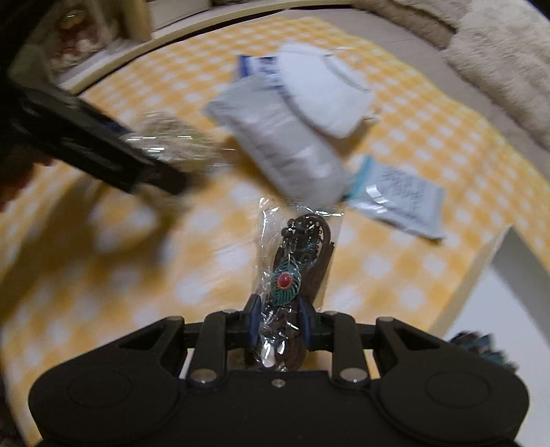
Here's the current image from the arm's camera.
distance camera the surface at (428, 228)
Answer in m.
I'd say 0.202 metres.

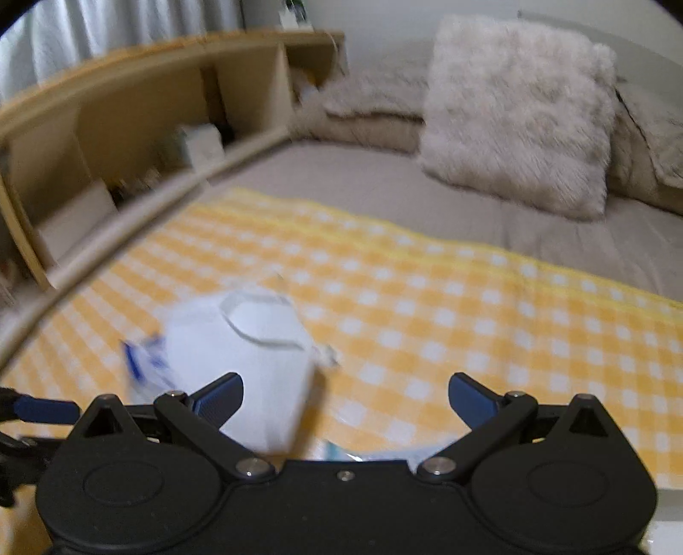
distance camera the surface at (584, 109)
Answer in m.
I'd say 0.326 metres.

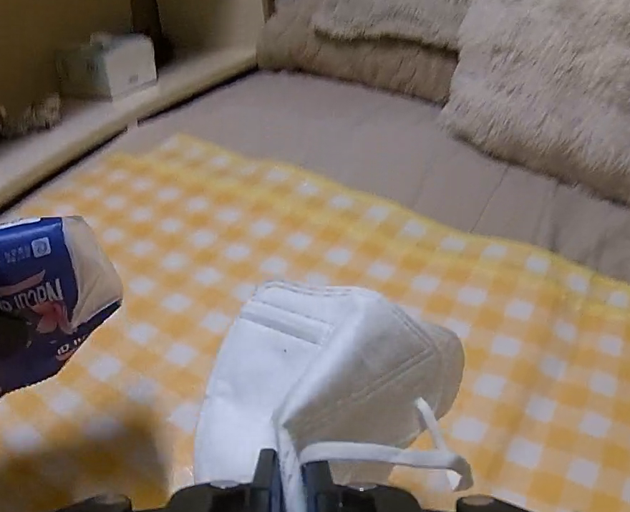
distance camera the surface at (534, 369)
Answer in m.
I'd say 0.338 metres.

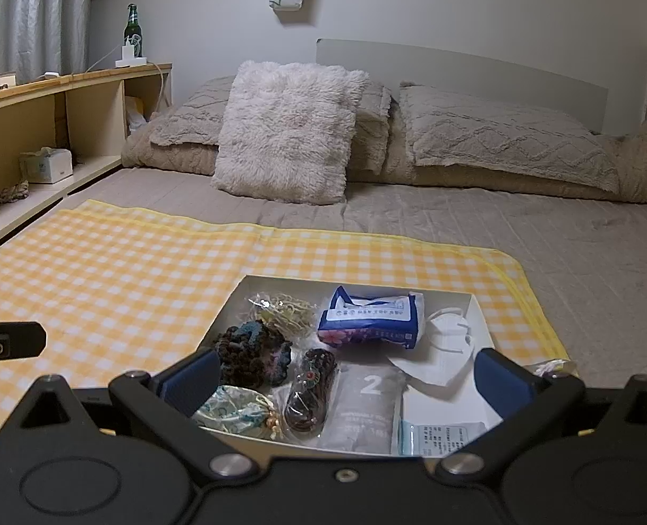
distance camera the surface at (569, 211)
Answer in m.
I'd say 0.929 metres.

